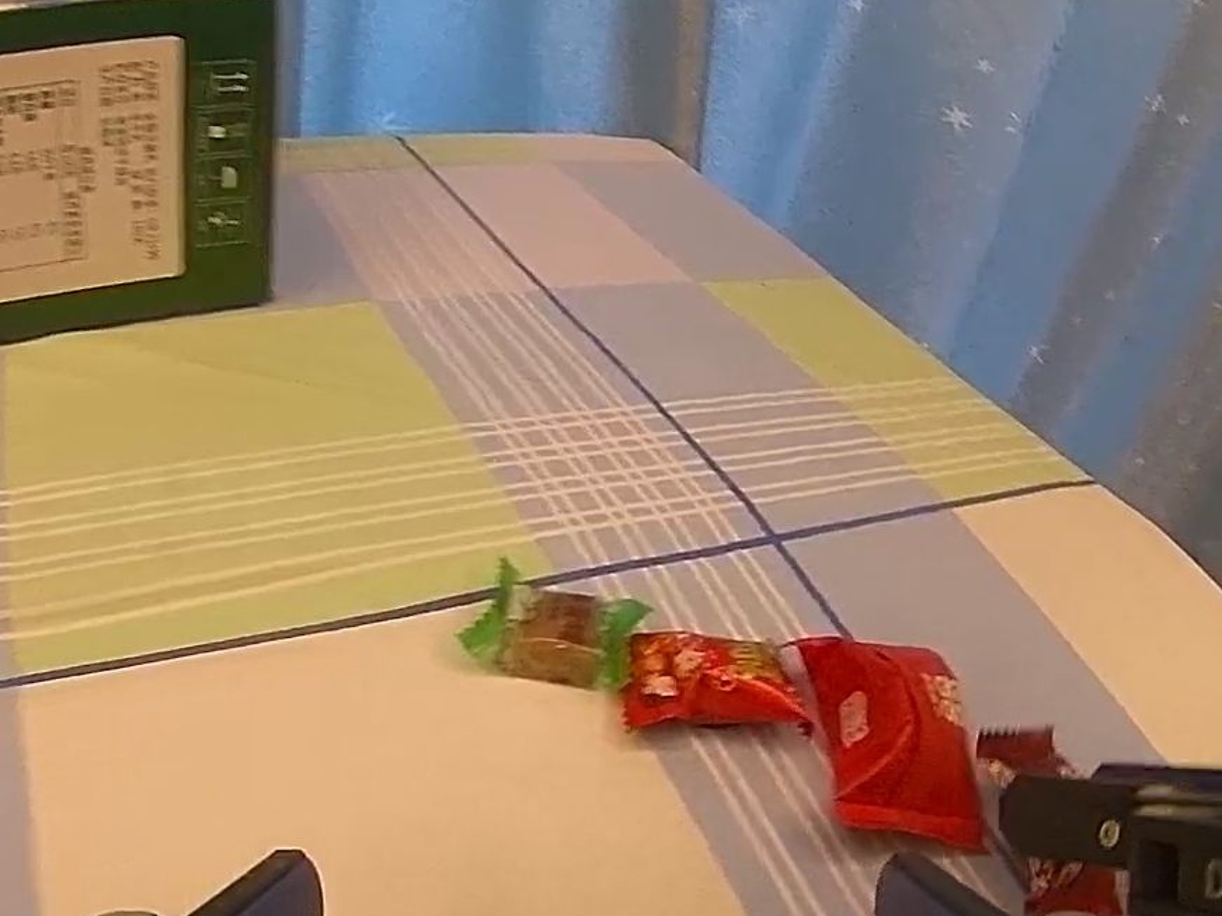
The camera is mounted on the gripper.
[INFO] the small red packet at column 890, row 709 grasp width: 3 cm
